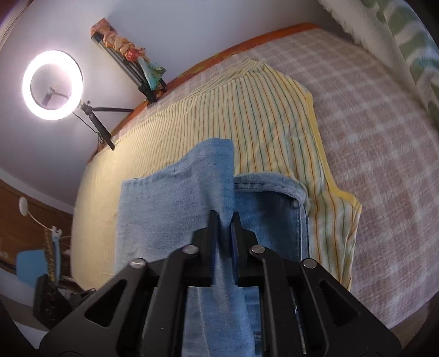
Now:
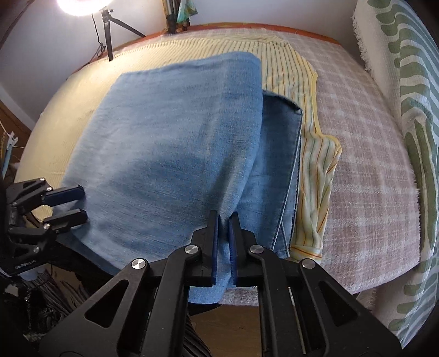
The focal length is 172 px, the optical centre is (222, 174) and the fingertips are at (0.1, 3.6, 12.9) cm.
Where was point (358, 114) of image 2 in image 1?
[373, 123]
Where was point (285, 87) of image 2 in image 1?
[280, 140]
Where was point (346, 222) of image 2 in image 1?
[375, 278]
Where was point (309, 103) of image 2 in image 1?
[313, 149]
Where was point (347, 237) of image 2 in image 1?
[376, 292]
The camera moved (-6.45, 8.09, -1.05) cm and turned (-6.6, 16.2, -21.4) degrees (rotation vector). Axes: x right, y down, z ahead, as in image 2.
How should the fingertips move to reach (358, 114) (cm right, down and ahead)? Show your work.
Match in image 1: (373, 123)
Lens distortion: too large to triangulate
Depth ≈ 19.9 cm
Right of the camera ≈ 22.0 cm
Down from the camera ≈ -9.7 cm
From the fingertips = (right, down, depth) - fingertips = (22.0, -9.7, 19.9) - (0.1, 3.6, 12.9) = (21.9, -13.3, 7.0) cm
Between the fingers? no
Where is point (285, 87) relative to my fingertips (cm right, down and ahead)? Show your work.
Match in image 1: (280, 140)
Lens distortion: too large to triangulate
Depth ≈ 22.2 cm
Right of the camera ≈ 9.5 cm
Down from the camera ≈ -13.0 cm
From the fingertips = (right, down, depth) - fingertips = (9.5, -13.0, 22.2) - (0.1, 3.6, 12.9) = (9.4, -16.6, 9.3) cm
Between the fingers? no
